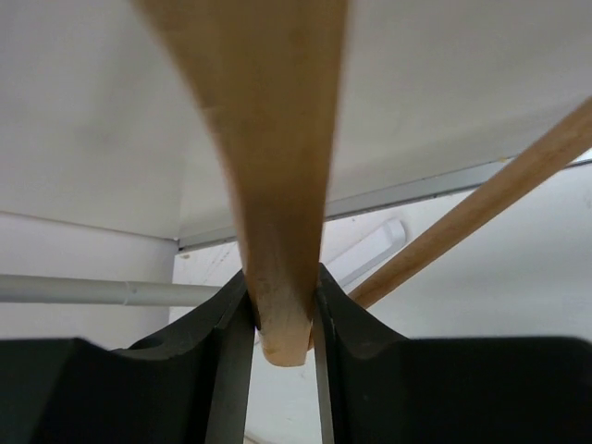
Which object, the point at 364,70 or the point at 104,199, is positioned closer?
the point at 364,70

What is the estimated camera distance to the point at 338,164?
0.392m

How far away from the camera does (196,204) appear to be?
57.7 cm

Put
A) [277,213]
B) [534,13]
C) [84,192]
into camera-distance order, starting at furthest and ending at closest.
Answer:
[84,192] → [534,13] → [277,213]

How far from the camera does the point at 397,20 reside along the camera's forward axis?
0.662ft

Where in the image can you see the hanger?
(268, 138)

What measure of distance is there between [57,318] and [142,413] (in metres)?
0.827

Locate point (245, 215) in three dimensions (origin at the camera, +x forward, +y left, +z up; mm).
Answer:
(92, 13, 2)

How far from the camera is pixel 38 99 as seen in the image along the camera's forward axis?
0.295 m

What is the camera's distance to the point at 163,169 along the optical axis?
43.3 centimetres

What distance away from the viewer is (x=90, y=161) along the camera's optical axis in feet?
1.362

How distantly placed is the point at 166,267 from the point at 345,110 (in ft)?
2.323

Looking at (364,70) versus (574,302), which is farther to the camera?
(574,302)

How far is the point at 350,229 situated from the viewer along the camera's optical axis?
48.5 cm

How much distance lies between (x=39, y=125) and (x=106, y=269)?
530mm

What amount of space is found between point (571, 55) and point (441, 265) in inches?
8.75

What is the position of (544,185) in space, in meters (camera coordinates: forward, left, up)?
(0.337, -0.229, 0.037)

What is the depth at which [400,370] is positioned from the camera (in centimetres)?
3.3
